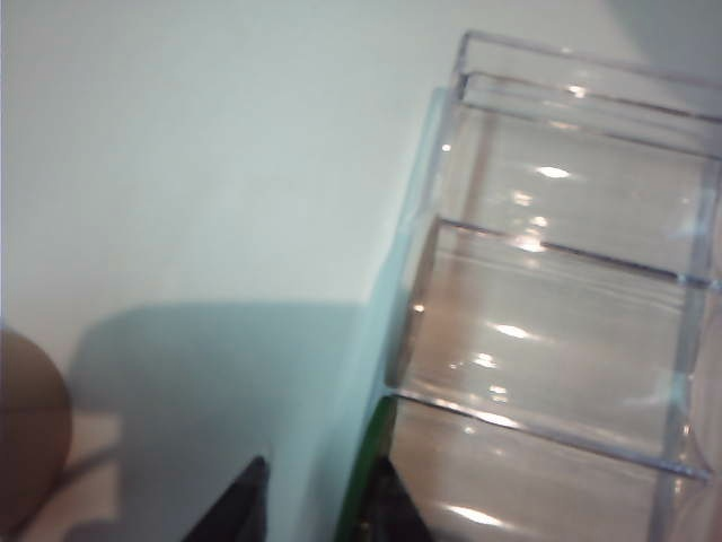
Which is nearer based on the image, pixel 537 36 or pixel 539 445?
pixel 539 445

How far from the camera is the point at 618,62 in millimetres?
140

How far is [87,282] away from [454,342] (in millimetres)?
97

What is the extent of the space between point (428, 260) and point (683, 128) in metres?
0.076

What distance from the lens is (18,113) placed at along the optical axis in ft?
0.479

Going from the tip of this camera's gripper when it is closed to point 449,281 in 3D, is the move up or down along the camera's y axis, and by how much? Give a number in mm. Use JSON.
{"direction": "up", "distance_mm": 36}

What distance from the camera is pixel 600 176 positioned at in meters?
0.134

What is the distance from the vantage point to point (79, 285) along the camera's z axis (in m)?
0.135

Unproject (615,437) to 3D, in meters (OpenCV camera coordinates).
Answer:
(0.058, 0.039, 0.121)

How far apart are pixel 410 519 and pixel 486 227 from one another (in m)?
0.077

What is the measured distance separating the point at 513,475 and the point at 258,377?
0.215ft

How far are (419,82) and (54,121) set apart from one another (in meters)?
0.103

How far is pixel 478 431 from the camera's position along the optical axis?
0.123m

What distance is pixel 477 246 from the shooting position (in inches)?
5.20

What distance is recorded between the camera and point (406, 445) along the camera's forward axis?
12.3 centimetres

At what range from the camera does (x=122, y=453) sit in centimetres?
12.6

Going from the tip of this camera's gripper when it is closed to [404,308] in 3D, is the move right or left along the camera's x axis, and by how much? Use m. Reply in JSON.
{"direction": "right", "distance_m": 0.018}

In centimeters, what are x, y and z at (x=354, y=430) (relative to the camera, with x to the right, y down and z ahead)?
(-0.4, 3.9, 12.5)

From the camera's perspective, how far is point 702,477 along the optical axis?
119 mm

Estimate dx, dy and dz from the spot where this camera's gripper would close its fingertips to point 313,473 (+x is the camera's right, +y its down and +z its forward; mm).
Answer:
(-5, 10, 29)

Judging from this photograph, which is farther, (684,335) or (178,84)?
(178,84)

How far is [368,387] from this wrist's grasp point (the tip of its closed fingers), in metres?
0.034

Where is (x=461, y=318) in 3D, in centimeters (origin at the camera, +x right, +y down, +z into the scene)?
(2.3, 1.2, 12.9)

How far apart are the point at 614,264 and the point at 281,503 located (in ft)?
0.330
